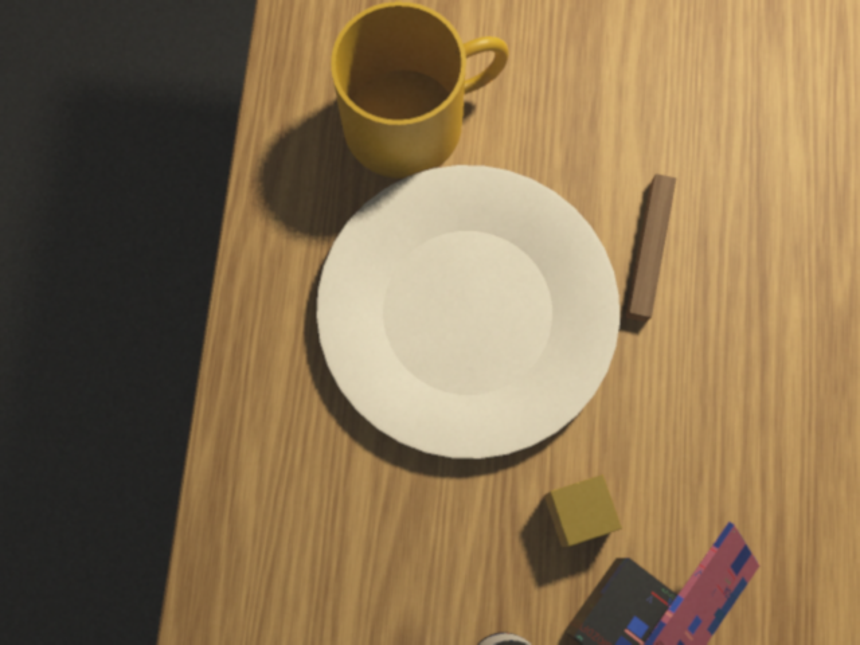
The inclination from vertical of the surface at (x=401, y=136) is 0°.
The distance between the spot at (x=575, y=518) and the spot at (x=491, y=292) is 6.7 inches.
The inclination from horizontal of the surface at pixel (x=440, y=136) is 90°.
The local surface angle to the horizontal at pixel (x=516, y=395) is 21°.
